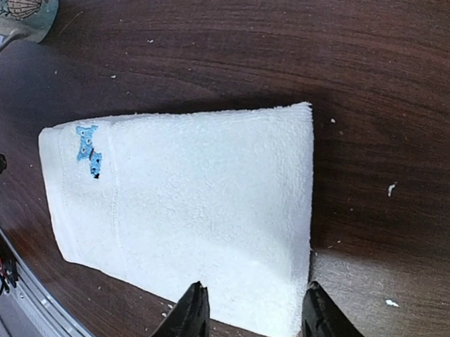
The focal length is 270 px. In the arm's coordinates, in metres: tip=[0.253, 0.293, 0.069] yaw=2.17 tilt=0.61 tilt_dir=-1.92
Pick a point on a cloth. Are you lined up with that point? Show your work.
Cloth: at (166, 203)
Where the gripper would land if lowered vertically: (283, 262)
Gap right in the image ≈ -0.074 m
Gap up in the image ≈ 0.029 m
Image right, in the arm's axes = (cos(yaw), sin(yaw)) = (cos(2.17), sin(2.17)) = (-0.564, 0.826)
Image up, in the arm's axes = (-sin(yaw), cos(yaw)) = (-0.826, -0.564)
Move = gap right · image right + gap up · image up = -0.074 · (-0.564, 0.826) + 0.029 · (-0.826, -0.564) = (0.018, -0.077) m
New position = tip + move = (0.253, 0.293) + (0.018, -0.077) = (0.271, 0.216) m
Length of the move = √(0.018² + (-0.077)²) = 0.079 m
Lined up (within 0.02 m)? 0.079 ≥ 0.02, so no
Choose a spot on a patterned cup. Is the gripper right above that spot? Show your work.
Patterned cup: at (38, 9)
Where the gripper would land if lowered vertically: (283, 262)
Gap right in the image ≈ -0.298 m
Gap up in the image ≈ 0.253 m
Image right, in the arm's axes = (cos(yaw), sin(yaw)) = (cos(2.17), sin(2.17)) = (-0.564, 0.826)
Image up, in the arm's axes = (-sin(yaw), cos(yaw)) = (-0.826, -0.564)
Move = gap right · image right + gap up · image up = -0.298 · (-0.564, 0.826) + 0.253 · (-0.826, -0.564) = (-0.041, -0.389) m
New position = tip + move = (0.253, 0.293) + (-0.041, -0.389) = (0.212, -0.096) m
Length of the move = √((-0.041)² + (-0.389)²) = 0.391 m
Lined up (within 0.02 m)? 0.391 ≥ 0.02, so no
